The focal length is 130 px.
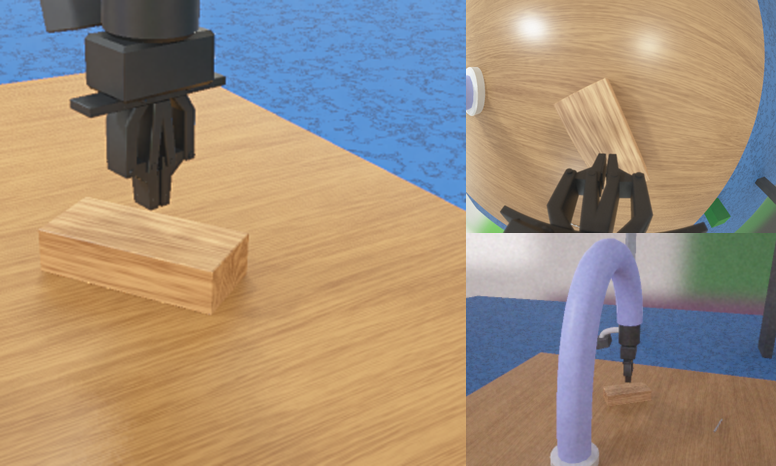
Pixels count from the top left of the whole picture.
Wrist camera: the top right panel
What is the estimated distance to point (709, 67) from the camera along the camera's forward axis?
12.9 centimetres

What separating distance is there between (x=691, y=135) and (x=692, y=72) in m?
0.079

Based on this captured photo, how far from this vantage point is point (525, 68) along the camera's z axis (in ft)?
0.419

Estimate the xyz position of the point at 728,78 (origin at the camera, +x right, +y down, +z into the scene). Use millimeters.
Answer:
(147, -53, 131)

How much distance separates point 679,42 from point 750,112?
0.175 meters

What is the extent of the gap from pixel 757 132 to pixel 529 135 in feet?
5.658

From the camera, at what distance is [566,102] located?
11.0 cm

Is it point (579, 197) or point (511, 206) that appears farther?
point (511, 206)

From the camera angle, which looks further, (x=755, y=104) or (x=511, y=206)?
(x=511, y=206)

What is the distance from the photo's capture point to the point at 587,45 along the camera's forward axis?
0.406ft

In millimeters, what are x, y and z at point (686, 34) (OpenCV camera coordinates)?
(77, -97, 119)

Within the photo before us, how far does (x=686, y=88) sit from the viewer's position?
13.7 cm

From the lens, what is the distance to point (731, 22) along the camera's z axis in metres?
0.108

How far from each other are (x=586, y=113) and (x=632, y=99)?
0.172 feet

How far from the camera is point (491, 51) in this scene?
115 mm

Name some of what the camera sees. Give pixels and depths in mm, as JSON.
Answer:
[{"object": "block", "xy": [600, 127], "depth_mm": 117}]

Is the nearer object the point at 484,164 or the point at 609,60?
the point at 609,60

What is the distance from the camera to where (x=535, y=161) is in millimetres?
163
